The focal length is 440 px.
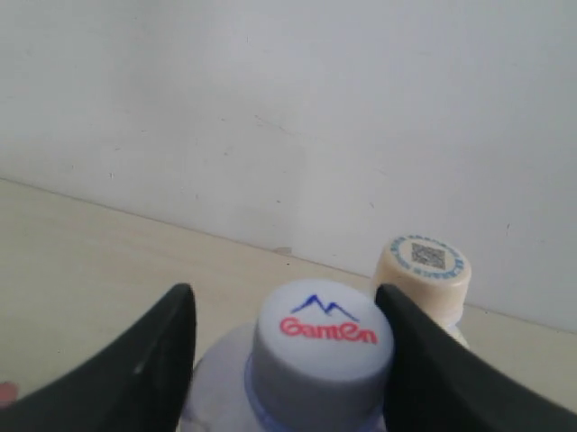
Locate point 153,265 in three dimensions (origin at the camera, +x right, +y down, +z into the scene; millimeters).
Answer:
(-139, 70, 464)

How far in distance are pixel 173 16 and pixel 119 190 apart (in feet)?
0.728

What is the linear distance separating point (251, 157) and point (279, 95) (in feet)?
0.246

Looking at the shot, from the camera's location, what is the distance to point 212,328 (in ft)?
1.295

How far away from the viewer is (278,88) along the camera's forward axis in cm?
42.6

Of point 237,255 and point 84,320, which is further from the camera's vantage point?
point 237,255

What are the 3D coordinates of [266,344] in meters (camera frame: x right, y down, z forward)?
(-0.004, 0.030, 0.091)

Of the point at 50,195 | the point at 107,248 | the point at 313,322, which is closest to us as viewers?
the point at 313,322

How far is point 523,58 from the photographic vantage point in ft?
1.166

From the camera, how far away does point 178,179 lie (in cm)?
50.8

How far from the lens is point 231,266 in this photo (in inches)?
18.79

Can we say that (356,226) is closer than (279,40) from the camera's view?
No

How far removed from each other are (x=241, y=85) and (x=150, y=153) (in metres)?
0.142

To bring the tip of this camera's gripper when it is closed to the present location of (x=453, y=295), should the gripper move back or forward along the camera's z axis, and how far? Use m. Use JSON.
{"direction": "forward", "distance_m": 0.024}

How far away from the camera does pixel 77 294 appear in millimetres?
411

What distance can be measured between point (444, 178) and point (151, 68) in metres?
0.310

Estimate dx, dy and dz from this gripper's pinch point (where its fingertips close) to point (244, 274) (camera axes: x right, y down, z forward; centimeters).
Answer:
(-4.4, 4.9, 34.9)

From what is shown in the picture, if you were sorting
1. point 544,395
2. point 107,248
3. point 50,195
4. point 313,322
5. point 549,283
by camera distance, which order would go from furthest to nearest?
point 50,195, point 107,248, point 549,283, point 544,395, point 313,322

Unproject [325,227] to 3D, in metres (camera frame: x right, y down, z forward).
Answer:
(0.042, 0.032, 0.479)

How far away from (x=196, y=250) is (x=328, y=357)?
16.68 inches

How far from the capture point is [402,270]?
0.147m

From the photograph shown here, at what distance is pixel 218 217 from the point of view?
51.5 centimetres

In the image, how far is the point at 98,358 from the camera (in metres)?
0.080

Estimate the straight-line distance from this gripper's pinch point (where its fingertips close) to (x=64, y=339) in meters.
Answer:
0.314

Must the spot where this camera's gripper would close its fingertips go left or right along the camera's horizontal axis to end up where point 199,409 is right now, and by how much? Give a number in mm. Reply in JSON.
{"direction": "left", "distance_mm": 19}

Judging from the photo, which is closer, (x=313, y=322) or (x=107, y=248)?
(x=313, y=322)

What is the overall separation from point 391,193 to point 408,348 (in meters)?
0.360
